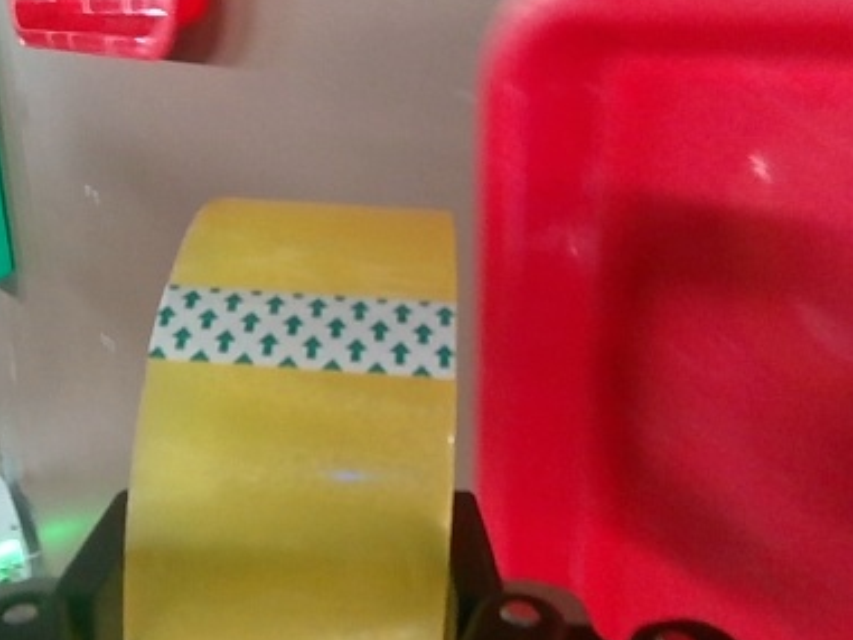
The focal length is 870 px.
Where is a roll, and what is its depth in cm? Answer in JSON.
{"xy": [294, 453], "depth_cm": 13.4}
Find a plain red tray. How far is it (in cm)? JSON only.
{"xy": [777, 175], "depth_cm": 22.2}
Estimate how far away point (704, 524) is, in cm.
25.8
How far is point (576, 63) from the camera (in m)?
0.256
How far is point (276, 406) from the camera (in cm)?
13.6
